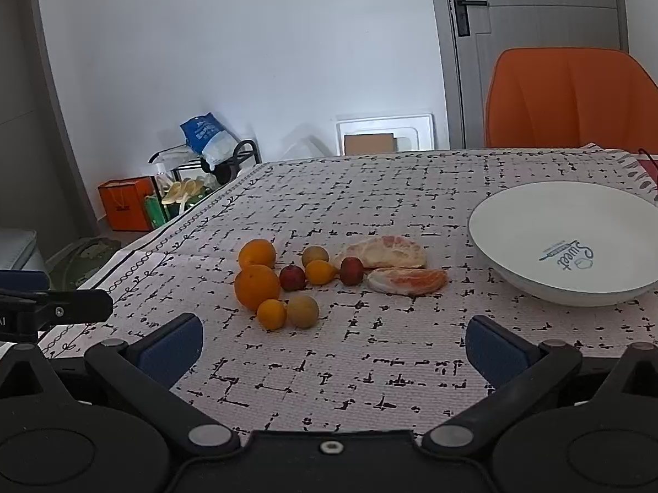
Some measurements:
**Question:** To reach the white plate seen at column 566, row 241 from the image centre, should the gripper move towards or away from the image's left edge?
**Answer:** away from

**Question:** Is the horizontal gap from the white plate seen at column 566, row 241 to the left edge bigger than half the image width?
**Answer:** yes

